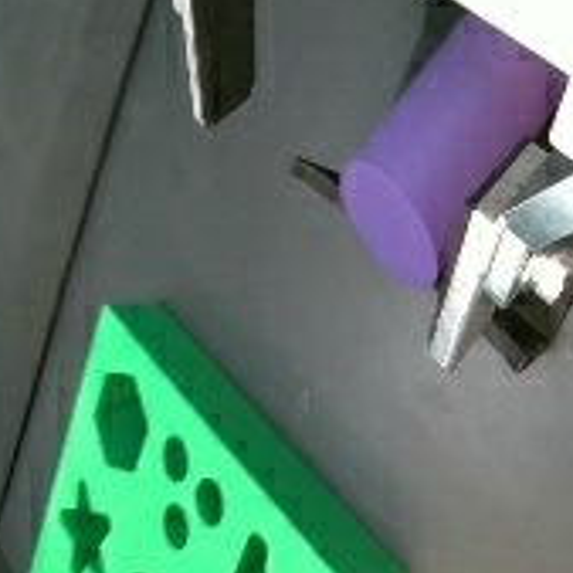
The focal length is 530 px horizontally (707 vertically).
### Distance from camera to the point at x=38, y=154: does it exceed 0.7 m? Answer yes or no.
no

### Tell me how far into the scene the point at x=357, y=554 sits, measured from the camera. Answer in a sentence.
Its depth is about 0.287 m.

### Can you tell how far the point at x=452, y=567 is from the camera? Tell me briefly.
Maybe 0.281 m.

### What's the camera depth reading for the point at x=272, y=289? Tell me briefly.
Roughly 0.345 m from the viewpoint.

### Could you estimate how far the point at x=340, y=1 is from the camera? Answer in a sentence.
It's about 0.320 m away.

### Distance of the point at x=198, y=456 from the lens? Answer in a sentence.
I'd say 0.314 m.

